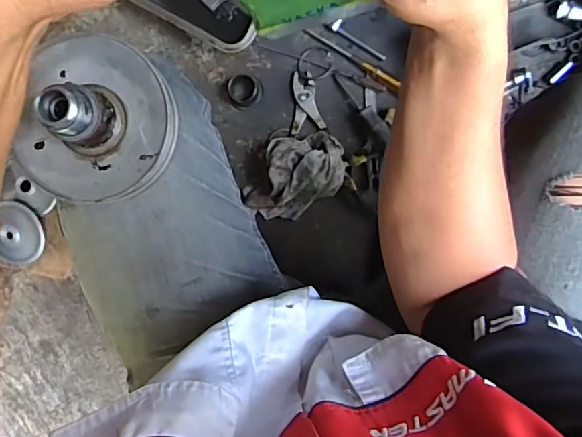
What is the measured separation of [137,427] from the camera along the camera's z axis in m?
0.27

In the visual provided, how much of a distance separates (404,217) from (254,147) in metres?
0.53

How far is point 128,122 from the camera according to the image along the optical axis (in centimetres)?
41.6

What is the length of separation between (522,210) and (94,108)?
340 millimetres

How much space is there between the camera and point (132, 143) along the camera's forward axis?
414 mm

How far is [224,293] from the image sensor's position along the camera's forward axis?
0.50 metres

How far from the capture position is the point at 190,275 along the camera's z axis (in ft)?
1.55

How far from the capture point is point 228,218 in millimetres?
495

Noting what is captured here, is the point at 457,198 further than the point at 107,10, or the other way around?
the point at 107,10

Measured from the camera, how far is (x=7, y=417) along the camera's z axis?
0.95m

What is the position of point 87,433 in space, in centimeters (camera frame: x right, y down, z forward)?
(-11.7, 12.3, 28.8)

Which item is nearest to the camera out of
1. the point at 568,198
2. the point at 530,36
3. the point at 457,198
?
the point at 457,198

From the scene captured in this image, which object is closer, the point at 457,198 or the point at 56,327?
the point at 457,198

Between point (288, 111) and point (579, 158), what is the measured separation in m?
0.54

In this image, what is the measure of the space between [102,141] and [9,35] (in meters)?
0.21

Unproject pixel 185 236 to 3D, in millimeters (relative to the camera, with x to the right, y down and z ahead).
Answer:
(-96, 16, 459)

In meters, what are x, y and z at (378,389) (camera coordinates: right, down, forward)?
(0.058, 0.114, 0.337)

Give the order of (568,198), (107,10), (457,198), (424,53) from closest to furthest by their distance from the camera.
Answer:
(424,53) → (457,198) → (568,198) → (107,10)

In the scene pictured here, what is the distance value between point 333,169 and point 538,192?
1.350 ft

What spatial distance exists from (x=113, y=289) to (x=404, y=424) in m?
0.29

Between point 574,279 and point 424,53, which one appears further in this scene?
point 574,279

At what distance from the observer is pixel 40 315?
3.078 feet

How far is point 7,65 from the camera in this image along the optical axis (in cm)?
21.6
